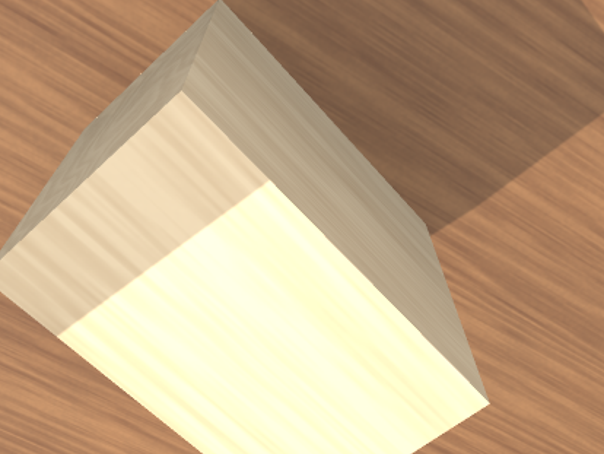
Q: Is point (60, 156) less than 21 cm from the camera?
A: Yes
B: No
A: A
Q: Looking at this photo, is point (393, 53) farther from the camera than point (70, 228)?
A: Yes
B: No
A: A
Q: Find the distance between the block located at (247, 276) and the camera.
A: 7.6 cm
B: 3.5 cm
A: A
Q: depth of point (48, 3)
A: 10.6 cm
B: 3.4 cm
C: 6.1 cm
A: A
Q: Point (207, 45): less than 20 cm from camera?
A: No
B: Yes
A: B
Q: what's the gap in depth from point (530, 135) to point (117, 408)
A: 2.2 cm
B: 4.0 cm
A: A
